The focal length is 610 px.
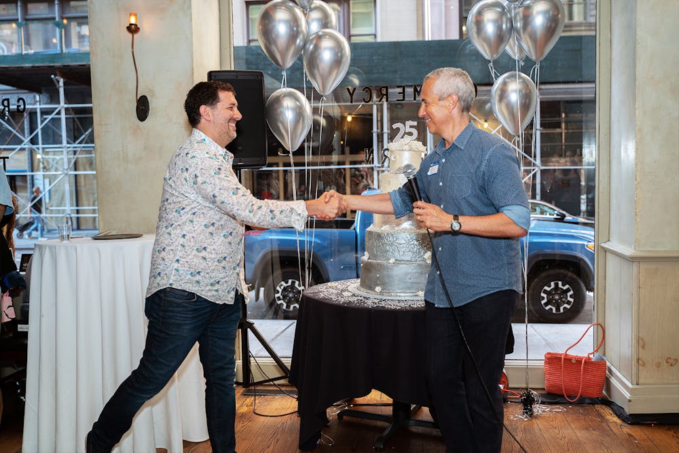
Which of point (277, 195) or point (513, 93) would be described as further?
point (277, 195)

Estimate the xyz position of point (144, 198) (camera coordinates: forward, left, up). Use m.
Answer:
(3.69, 1.18, 0.17)

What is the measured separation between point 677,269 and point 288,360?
7.89ft

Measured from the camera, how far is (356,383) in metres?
2.84

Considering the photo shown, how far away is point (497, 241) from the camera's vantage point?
7.03ft

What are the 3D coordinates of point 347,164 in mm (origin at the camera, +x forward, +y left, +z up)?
(4031, -52, 414)

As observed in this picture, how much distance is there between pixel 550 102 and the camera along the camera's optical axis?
153 inches

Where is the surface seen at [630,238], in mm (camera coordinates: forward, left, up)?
(3375, -1615, -64)

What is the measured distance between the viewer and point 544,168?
391 centimetres

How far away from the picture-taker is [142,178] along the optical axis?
368 centimetres

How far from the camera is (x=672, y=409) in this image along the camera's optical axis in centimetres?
328

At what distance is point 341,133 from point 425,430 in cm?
192

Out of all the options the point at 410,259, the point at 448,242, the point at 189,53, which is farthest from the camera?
the point at 189,53

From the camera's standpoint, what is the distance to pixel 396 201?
257cm

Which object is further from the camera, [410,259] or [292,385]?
[292,385]

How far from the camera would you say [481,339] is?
7.13 ft

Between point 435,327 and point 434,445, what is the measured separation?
1.09 meters

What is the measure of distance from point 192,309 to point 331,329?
2.73ft

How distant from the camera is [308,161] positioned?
13.4 feet

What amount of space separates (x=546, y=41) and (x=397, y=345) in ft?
6.06

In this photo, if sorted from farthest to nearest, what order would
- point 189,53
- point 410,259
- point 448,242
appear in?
point 189,53 → point 410,259 → point 448,242

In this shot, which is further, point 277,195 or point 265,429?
point 277,195

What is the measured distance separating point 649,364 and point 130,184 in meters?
3.15
